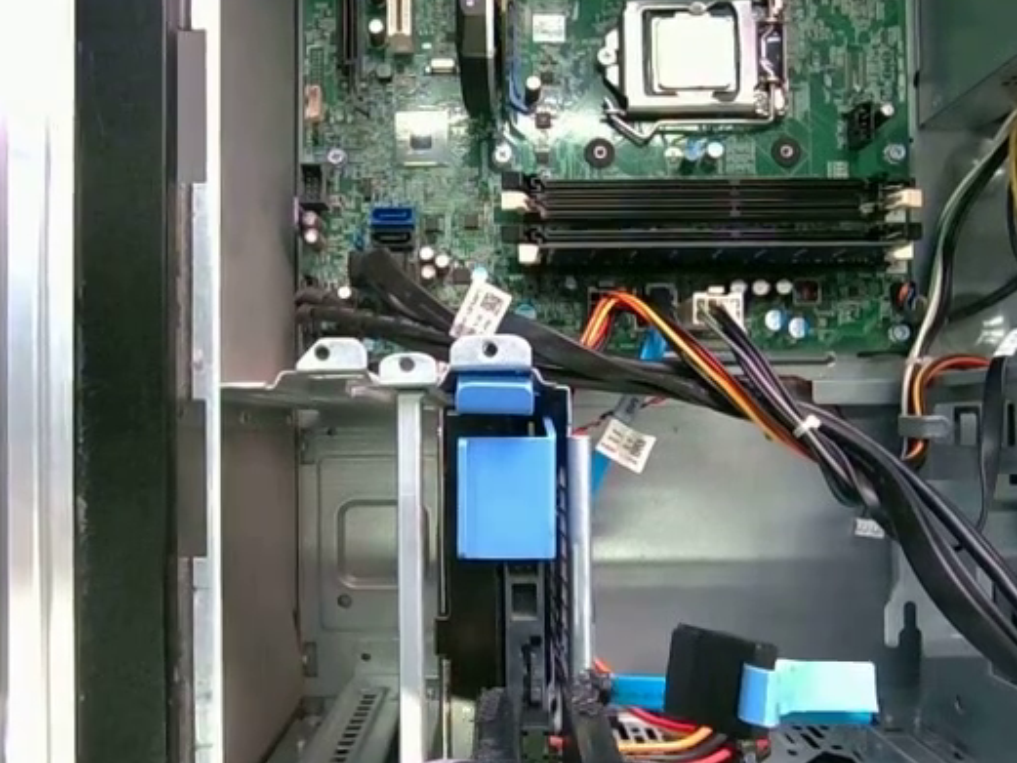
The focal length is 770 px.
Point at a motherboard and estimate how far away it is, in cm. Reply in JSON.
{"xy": [561, 123], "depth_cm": 31.2}
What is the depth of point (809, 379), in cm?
31.8
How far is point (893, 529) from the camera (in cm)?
23.9
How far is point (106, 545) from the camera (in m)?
0.150
